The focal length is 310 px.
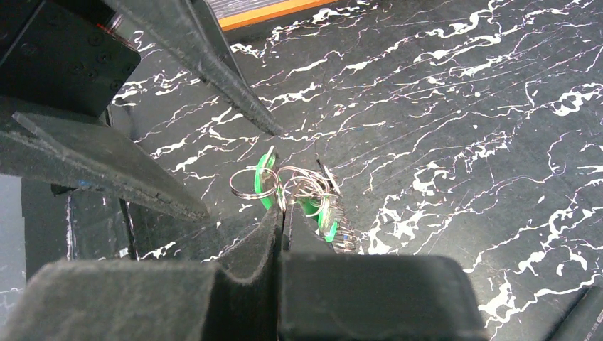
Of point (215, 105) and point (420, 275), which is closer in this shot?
point (420, 275)

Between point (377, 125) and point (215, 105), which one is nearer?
point (377, 125)

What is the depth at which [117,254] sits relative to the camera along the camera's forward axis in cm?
34.6

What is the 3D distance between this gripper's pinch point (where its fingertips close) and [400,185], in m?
0.219

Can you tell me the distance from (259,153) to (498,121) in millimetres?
284

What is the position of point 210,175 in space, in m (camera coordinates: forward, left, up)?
(0.374, 0.112, -0.002)

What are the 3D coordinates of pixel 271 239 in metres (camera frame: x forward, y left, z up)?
(0.097, 0.010, -0.021)

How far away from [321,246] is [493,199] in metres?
0.295

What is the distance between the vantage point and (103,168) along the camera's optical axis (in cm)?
11.0

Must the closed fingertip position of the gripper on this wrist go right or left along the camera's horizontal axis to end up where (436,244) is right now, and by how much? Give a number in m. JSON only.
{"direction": "right", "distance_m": 0.140}

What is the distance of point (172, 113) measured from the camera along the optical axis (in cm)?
42.9

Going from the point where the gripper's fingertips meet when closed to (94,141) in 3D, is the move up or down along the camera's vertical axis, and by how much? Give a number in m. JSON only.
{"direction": "up", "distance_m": 0.030}

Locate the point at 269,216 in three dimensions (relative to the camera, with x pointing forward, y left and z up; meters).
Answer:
(0.124, 0.013, -0.017)

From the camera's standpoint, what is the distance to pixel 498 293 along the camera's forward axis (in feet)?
0.906

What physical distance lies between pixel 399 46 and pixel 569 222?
0.289 meters

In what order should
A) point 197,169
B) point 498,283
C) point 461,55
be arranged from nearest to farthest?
point 498,283, point 197,169, point 461,55

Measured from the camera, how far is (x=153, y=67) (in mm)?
477

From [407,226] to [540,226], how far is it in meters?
0.126

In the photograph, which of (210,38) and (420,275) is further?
(210,38)

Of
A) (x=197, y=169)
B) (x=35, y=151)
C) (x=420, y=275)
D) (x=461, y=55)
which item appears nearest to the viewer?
(x=420, y=275)

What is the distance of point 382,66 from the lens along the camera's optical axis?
0.415 metres

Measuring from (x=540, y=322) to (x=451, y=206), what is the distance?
121 millimetres

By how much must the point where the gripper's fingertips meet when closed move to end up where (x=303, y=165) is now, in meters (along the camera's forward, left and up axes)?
(0.214, -0.010, 0.028)

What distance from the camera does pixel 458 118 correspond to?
36.3 cm

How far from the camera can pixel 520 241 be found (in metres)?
0.293

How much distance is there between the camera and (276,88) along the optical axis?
0.423 m

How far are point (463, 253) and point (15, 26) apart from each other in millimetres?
341
